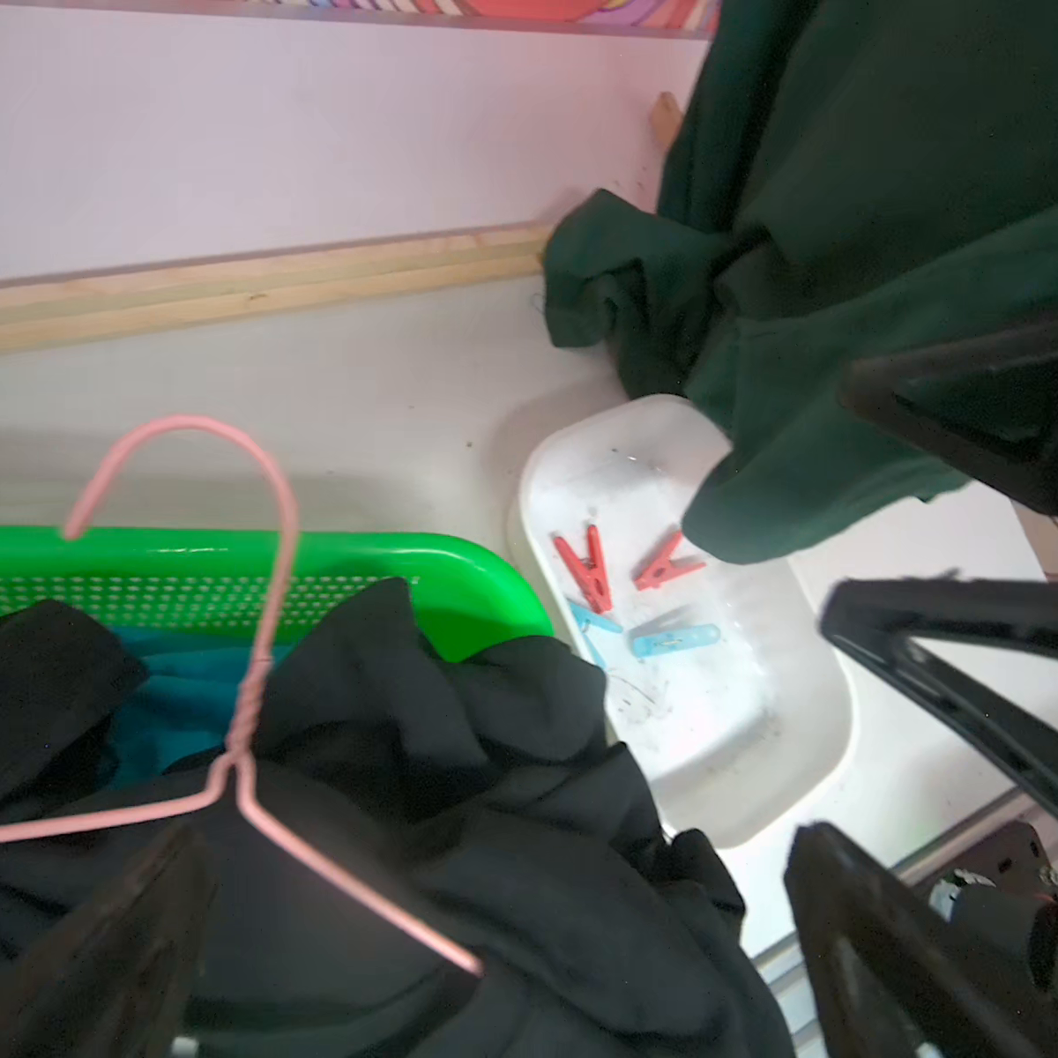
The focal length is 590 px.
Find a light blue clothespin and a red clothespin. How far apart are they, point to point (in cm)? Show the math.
Light blue clothespin: at (691, 637), depth ~ 39.9 cm
Red clothespin: at (585, 570), depth ~ 40.3 cm
Gap in the image plane ~ 8.2 cm
Depth gap = 40.3 - 39.9 = 0.4 cm
Total distance = sqrt(gap in the image plane**2 + depth gap**2) = sqrt(8.2**2 + 0.4**2) = 8.2 cm
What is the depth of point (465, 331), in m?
0.435
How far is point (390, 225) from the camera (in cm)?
44.0
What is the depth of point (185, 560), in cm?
25.2
